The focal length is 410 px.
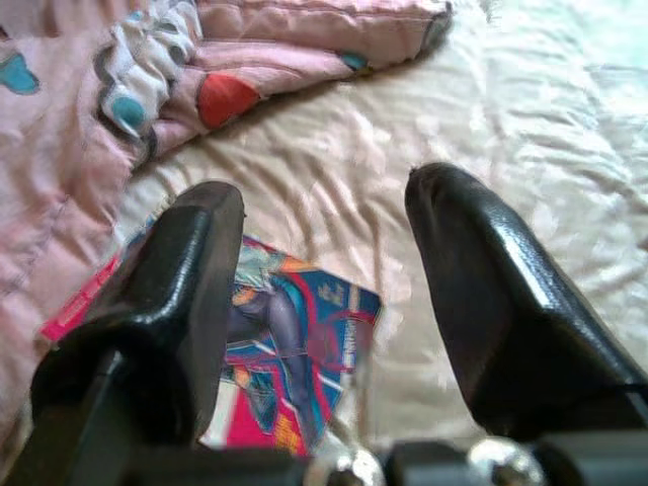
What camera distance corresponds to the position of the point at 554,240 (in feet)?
1.23

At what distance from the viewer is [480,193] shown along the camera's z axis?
73mm

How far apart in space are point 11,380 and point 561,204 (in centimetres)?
48.2

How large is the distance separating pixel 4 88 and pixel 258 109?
0.23 m

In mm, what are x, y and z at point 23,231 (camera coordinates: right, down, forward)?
(-227, -6, 305)

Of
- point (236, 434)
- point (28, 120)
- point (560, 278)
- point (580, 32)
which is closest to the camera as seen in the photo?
point (560, 278)

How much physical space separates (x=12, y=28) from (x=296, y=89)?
336 millimetres

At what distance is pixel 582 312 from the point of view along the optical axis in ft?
0.20

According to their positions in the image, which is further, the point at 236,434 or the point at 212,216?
the point at 236,434

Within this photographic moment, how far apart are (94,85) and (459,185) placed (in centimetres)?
37.7

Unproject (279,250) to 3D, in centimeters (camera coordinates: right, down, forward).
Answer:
(-3.7, 1.0, 34.8)

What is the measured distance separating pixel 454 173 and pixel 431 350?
0.25 meters

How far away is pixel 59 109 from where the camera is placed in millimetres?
342

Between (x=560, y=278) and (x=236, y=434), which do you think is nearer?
(x=560, y=278)

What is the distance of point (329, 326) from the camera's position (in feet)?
0.99

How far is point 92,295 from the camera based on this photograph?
0.985ft

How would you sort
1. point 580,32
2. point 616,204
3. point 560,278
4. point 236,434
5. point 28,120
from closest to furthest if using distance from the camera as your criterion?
point 560,278 < point 236,434 < point 28,120 < point 616,204 < point 580,32

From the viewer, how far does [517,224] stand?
0.07 metres

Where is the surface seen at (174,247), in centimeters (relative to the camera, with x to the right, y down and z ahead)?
(-2.3, 0.1, 6.4)

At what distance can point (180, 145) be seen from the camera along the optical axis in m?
0.41

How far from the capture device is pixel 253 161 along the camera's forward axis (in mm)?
408

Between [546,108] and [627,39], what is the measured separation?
9.61 inches

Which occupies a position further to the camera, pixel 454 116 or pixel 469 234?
pixel 454 116
